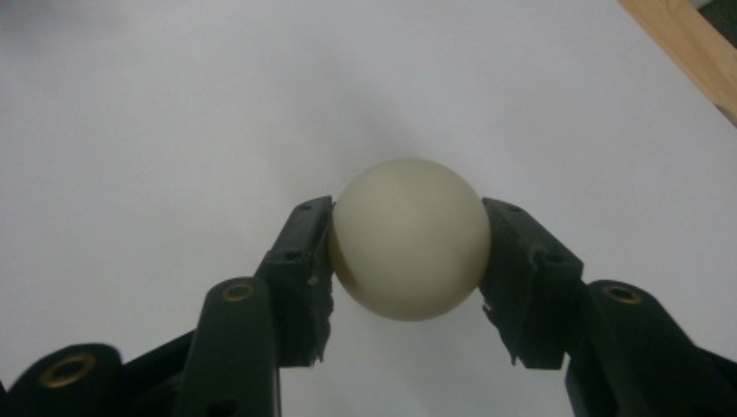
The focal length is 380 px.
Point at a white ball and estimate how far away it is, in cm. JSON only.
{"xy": [411, 230], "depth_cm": 8.2}
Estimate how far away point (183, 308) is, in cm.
21.4
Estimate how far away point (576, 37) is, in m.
0.314
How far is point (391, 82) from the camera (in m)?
0.277
